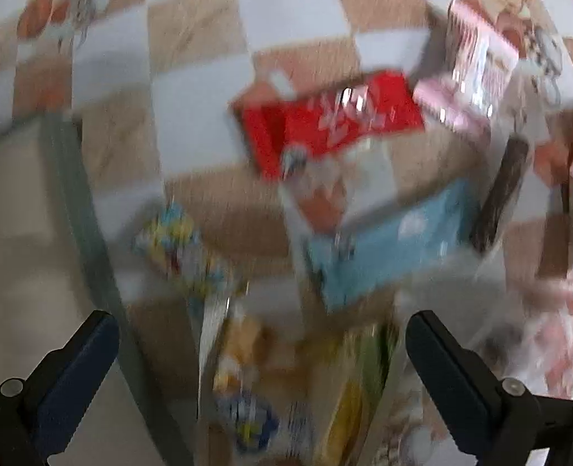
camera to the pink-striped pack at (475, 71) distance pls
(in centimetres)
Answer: 16.5
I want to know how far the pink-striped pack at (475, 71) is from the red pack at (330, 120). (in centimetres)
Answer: 9.6
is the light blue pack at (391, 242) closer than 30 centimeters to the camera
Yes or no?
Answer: Yes.
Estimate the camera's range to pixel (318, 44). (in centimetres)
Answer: 18.1
